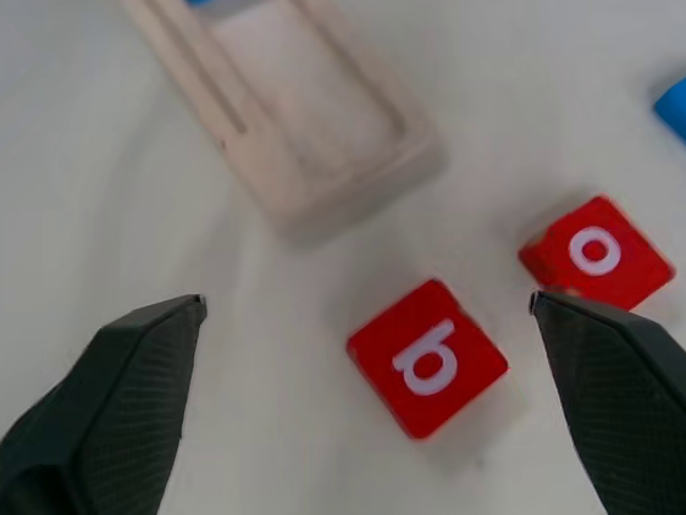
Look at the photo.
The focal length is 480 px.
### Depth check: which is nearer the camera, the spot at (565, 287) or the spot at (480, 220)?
The spot at (565, 287)

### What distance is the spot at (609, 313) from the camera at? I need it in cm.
8.1 centimeters

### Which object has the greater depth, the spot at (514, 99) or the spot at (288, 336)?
The spot at (514, 99)

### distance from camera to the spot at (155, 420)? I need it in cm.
7.5 centimeters

